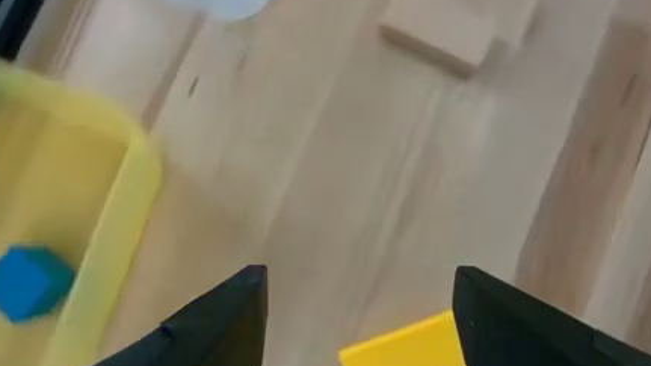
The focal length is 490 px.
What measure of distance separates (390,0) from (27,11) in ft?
0.709

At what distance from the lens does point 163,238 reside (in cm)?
27.6

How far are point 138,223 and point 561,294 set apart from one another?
0.236m

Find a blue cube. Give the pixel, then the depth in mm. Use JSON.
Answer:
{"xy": [24, 282], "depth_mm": 245}

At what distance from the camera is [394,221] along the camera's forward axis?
27.6 centimetres

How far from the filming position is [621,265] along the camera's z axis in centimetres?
27.1

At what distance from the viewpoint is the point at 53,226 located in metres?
0.278

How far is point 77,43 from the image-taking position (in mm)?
294

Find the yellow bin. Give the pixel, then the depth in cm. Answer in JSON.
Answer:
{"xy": [5, 170], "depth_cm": 28.2}

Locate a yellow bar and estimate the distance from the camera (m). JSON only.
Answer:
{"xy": [401, 357], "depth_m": 0.256}

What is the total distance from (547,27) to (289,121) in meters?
0.162

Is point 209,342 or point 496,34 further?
point 496,34

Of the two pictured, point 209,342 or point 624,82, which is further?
point 624,82

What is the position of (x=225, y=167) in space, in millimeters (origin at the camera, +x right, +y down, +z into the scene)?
(-57, -9, 282)

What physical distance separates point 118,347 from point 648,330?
29.5cm

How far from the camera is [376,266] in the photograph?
0.272m

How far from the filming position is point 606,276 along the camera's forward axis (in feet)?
0.886

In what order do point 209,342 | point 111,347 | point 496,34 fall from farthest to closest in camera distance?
point 496,34 → point 111,347 → point 209,342

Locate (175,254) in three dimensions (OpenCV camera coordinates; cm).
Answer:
(-8.5, 4.1, 27.5)

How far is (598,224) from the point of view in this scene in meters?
0.274
